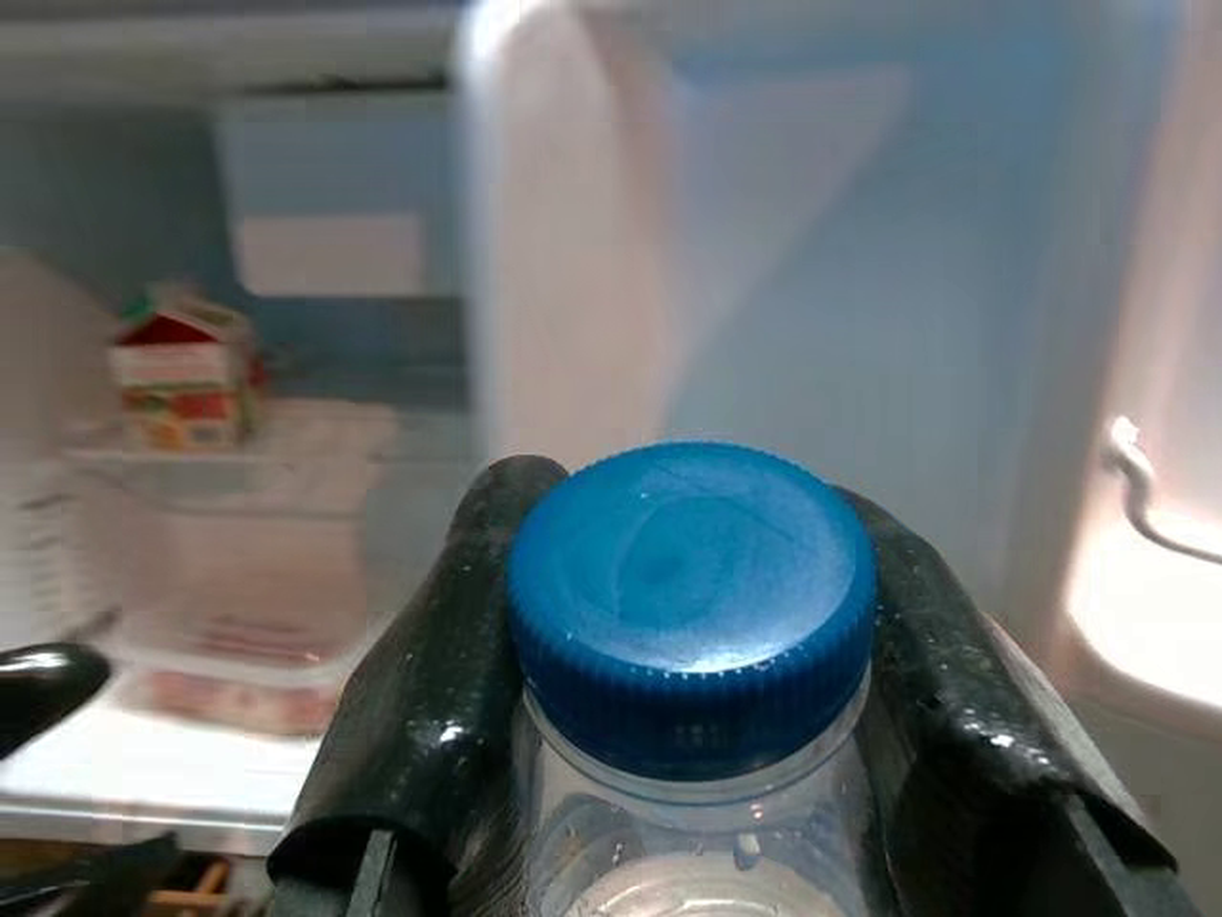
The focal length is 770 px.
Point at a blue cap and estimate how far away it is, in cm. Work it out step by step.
Position in the image: (694, 577)
Edge pixels: (512, 611), (871, 611)
Size in pixels = 871 - 512 = 359 px
Real size ≈ 2.9 cm
Depth = focal length × real size / size in pixels = 770 × 2.9 / 359 = 6.2 cm
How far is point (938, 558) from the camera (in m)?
0.073
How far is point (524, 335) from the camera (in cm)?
22.1
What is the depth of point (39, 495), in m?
0.490
